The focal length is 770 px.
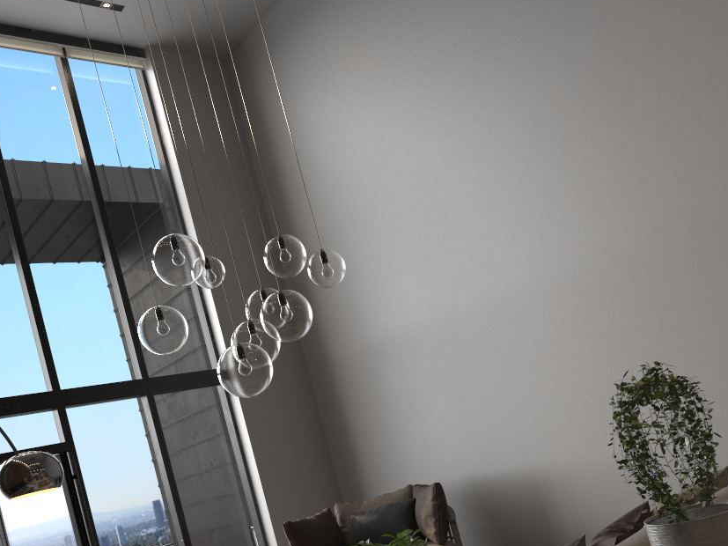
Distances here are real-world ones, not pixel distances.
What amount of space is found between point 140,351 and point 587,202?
427cm

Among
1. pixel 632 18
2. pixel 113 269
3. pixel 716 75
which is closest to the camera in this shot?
pixel 716 75

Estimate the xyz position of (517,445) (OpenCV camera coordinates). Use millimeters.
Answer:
(1302, 1443, 6391)

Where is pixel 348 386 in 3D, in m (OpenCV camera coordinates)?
(-0.17, 1.16, 7.94)

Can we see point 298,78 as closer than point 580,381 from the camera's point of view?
No

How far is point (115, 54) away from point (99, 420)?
3786 mm

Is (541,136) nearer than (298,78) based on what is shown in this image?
Yes

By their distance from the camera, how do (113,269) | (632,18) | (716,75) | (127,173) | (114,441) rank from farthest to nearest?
1. (127,173)
2. (113,269)
3. (114,441)
4. (632,18)
5. (716,75)

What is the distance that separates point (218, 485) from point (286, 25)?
4.71 metres

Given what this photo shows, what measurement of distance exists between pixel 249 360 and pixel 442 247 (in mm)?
3982

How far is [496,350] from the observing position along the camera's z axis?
6.54m

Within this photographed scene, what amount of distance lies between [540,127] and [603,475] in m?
2.73

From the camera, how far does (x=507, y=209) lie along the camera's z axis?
6.45m

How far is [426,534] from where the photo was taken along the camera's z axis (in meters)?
6.12

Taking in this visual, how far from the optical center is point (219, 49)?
356 inches

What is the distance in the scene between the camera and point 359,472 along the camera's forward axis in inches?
309

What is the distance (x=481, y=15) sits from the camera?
6.63m

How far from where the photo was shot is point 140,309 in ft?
25.2

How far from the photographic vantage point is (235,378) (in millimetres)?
3192

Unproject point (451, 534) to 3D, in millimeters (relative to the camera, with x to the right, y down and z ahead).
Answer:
(761, 2254, 6421)

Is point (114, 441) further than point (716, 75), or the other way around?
point (114, 441)

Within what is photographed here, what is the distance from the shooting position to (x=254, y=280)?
840cm

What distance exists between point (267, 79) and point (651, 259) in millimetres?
4793
